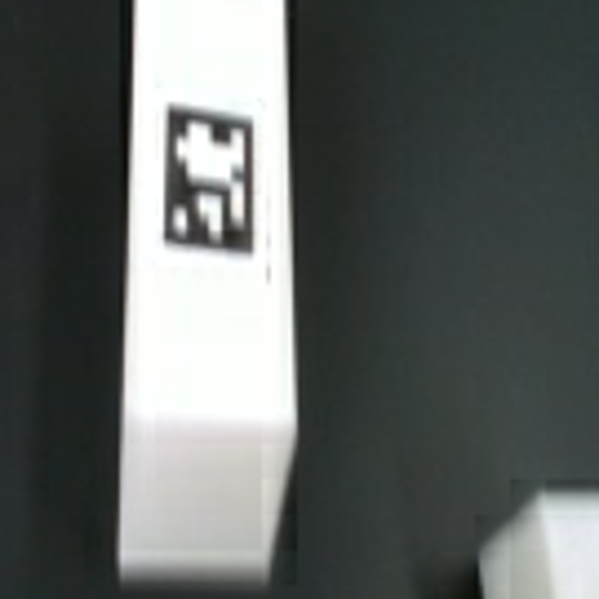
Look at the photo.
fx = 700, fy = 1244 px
Input: The point at column 401, row 24 is how far from the point at column 414, row 224 in mm? Reply in plain English.
Output: Roughly 41 mm.
Input: The point at column 343, row 539 is how far from the point at column 90, row 334 in mm? Reply in plain English.
Output: Roughly 70 mm.
Input: The point at column 77, row 55 is how far from the point at column 59, row 77 in mm? Reply in plain English.
Output: Roughly 6 mm.
Input: Report the depth value at the point at column 77, row 55. (Unit: mm) Reply in plain English.
Output: I'd estimate 195 mm.
Input: Please tell me the depth of the point at column 401, row 24 as seen from the camera. (Unit: mm) Reply in plain English.
Output: Approximately 227 mm.
Input: Which of the point at column 90, row 334 or the point at column 414, row 224 is the shorter distance from the camera? Reply in plain English.
Output: The nearer one is the point at column 90, row 334.
